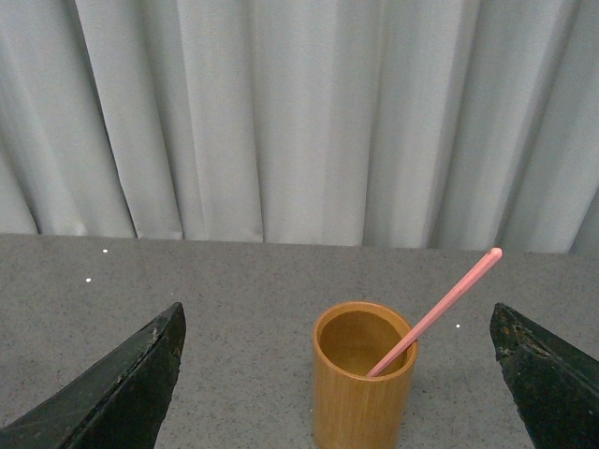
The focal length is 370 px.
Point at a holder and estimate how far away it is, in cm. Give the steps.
Position in the image: (362, 388)
Endpoints: (314, 375), (412, 375)
Span in the image = 412 - 314 = 98 px
Actual span ~ 7.5 cm
Distance = focal length * actual span / span in the image = 370 * 7.5 / 98 = 28.3 cm
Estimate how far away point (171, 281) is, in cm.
54.8
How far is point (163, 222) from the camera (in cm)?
63.0
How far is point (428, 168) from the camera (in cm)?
56.7
